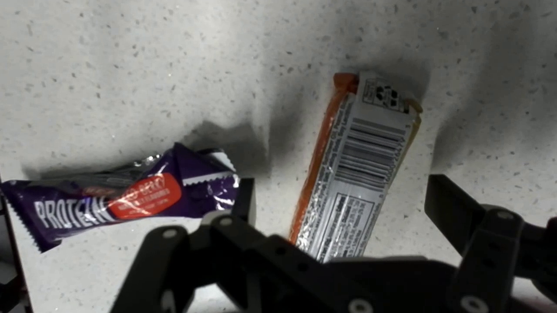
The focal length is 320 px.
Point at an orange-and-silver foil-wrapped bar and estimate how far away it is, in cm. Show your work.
Location: (357, 170)
Edges: (312, 157), (393, 180)
Apparent size = √((393 − 312)² + (180 − 157)²) = 84 px
True size ≈ 4.0 cm
Depth = focal length × true size ÷ apparent size = 320 × 4.0 ÷ 84 = 15.2 cm
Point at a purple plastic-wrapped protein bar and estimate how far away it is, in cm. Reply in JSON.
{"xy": [130, 200], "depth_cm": 15.8}
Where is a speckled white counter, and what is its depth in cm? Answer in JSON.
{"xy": [174, 48], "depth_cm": 16.6}
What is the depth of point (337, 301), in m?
0.070
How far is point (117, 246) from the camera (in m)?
0.211
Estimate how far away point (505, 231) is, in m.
0.101
